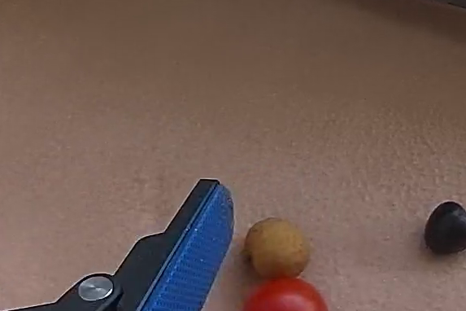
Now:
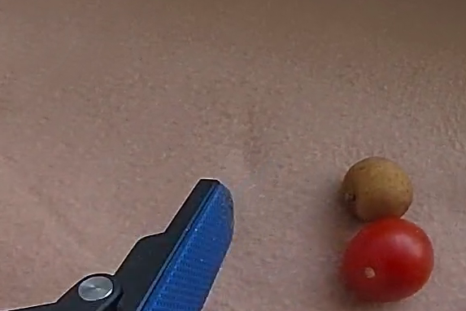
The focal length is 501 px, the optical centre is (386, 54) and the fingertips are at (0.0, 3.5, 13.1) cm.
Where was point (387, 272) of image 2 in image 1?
out of view
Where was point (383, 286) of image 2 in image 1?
out of view
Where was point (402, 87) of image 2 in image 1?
[312, 142]
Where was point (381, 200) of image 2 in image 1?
[273, 262]
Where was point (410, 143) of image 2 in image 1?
[316, 199]
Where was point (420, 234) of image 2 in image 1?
[313, 293]
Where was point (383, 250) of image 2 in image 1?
[275, 309]
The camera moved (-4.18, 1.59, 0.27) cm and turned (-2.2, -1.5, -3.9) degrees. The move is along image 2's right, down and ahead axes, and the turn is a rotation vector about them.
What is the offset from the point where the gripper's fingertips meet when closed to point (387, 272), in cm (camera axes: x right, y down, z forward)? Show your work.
Match in image 1: out of view, so can't triangulate
Depth by eye ~ 15.8 cm
Right of the camera ~ 0.0 cm
Down from the camera ~ 7.4 cm
Offset = (right, down, depth) - fingertips = (0.0, 7.4, 15.8) - (0.0, 3.5, 13.1) = (0.0, 3.9, 2.7) cm
Between the fingers? no
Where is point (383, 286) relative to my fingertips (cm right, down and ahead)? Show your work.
Match in image 1: out of view, so can't triangulate
Depth by eye ~ 15.8 cm
Right of the camera ~ -0.1 cm
Down from the camera ~ 7.9 cm
Offset = (right, down, depth) - fingertips = (-0.1, 7.9, 15.8) - (0.0, 3.5, 13.1) = (-0.1, 4.4, 2.7) cm
Between the fingers? no
